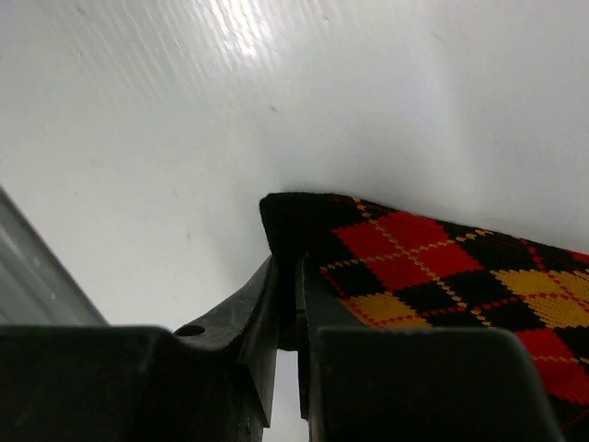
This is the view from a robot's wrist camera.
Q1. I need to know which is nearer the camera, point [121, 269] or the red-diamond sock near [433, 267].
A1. red-diamond sock near [433, 267]

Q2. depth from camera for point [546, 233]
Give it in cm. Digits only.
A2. 13.7

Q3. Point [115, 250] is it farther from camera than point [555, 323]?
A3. yep

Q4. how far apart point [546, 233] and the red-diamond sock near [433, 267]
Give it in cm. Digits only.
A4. 4.5

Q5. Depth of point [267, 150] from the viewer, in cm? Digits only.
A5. 13.5

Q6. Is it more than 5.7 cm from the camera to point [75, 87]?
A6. yep

